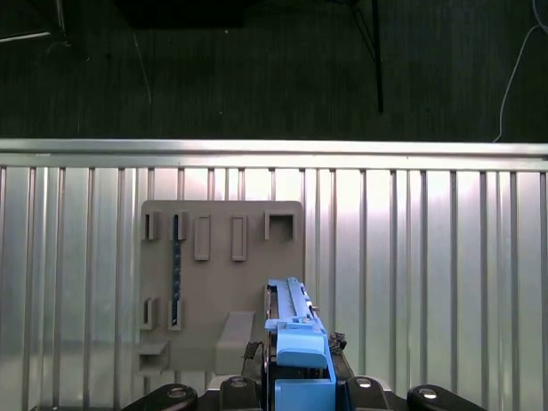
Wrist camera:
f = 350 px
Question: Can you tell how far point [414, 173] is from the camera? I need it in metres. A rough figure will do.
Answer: Approx. 0.46 metres.

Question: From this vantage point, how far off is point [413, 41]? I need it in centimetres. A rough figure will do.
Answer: Approx. 128 centimetres.

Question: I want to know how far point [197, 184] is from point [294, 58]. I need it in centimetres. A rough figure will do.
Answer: Approx. 98 centimetres.

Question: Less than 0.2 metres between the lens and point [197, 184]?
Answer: No.

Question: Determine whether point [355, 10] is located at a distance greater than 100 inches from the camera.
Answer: No.

